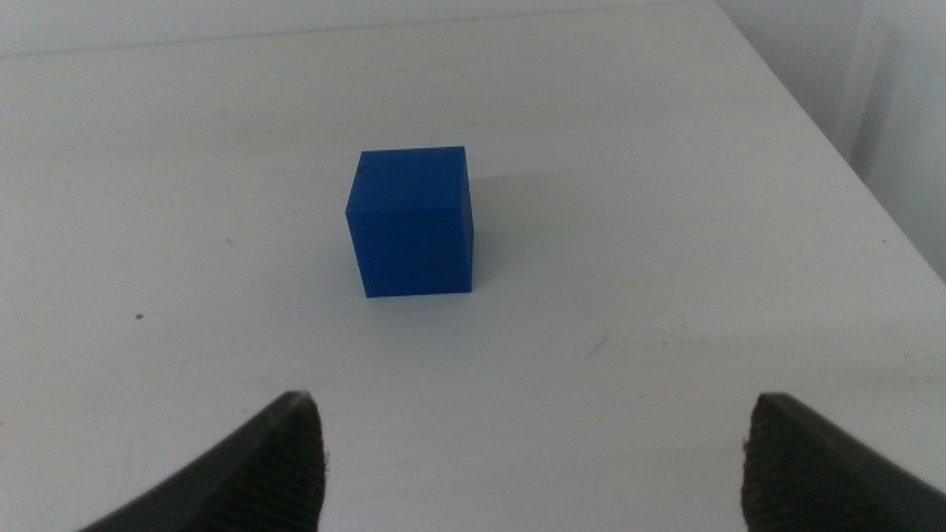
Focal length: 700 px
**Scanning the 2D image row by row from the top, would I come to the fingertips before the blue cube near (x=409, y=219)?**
No.

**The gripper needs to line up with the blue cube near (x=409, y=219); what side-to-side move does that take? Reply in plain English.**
It's 4.5 cm to the left.

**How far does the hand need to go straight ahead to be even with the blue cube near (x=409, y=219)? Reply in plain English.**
I'd say 18.9 cm.

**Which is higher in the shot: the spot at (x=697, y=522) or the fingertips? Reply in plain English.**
In the shot, the fingertips appear higher than the spot at (x=697, y=522).

